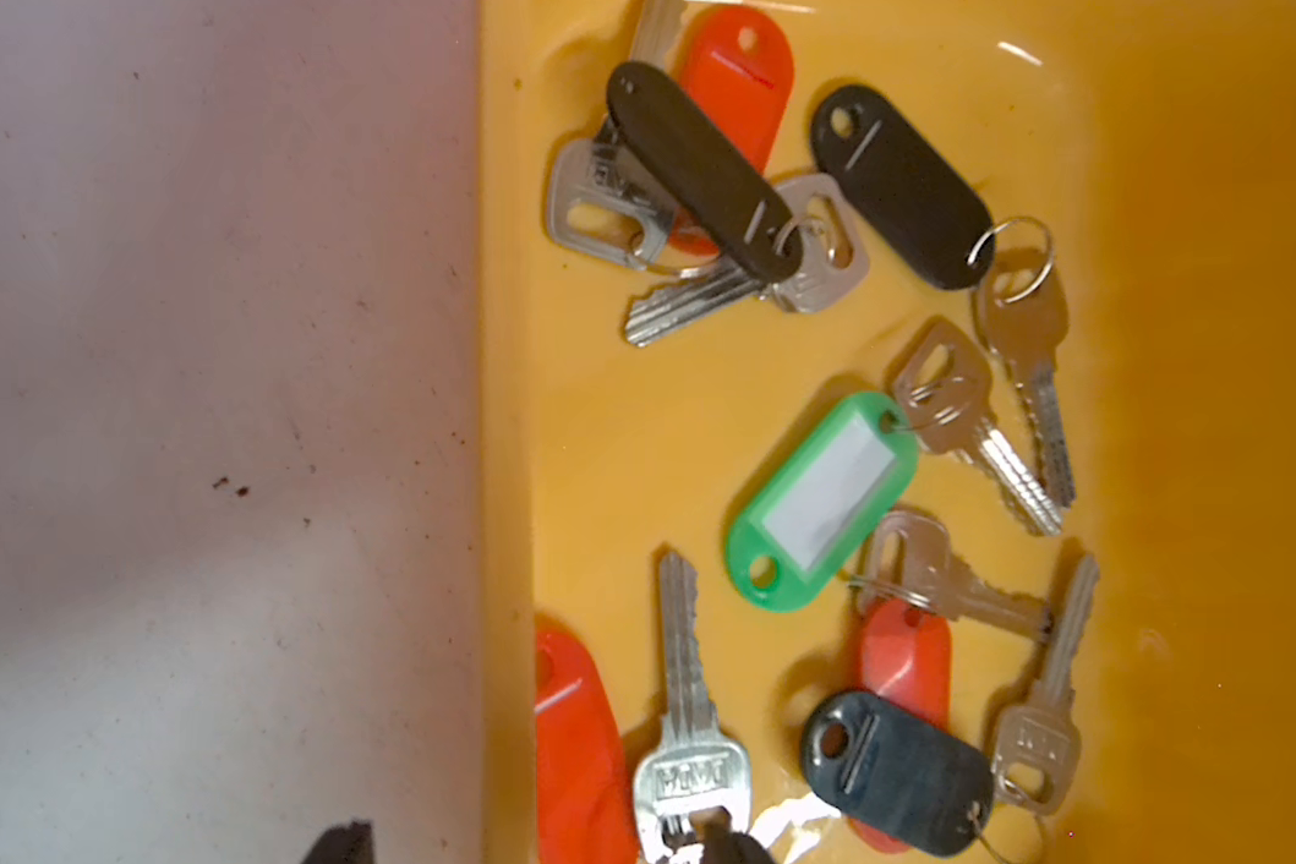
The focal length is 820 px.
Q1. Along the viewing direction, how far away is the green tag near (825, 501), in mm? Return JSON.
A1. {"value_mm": 166}

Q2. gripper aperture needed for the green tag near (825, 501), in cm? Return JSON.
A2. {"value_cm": 2.3}

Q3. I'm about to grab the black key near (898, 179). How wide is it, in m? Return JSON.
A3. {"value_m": 0.021}

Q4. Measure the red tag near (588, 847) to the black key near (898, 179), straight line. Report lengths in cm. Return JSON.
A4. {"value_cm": 13.9}

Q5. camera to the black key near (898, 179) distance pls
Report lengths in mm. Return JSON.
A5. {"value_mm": 171}

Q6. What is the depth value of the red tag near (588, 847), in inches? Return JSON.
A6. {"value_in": 5.9}

